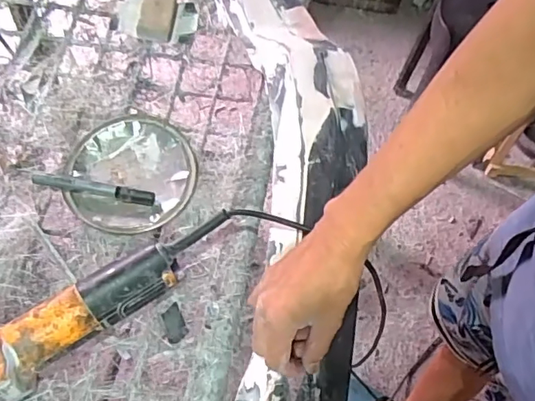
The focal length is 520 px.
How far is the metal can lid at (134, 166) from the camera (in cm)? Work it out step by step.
Edges: (63, 171), (198, 171)
Physical span across the view ≈ 15.9 cm
Apparent span = 198 − 63 = 135 px
Depth = focal length × physical span / apparent span = 520 × 15.9 / 135 = 61.2 cm
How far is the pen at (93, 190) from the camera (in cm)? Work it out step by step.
Edges: (31, 177), (155, 200)
Physical span across the view ≈ 14.6 cm
Apparent span = √((155 − 31)² + (200 − 177)²) = 126 px
Depth = focal length × physical span / apparent span = 520 × 14.6 / 126 = 60.3 cm
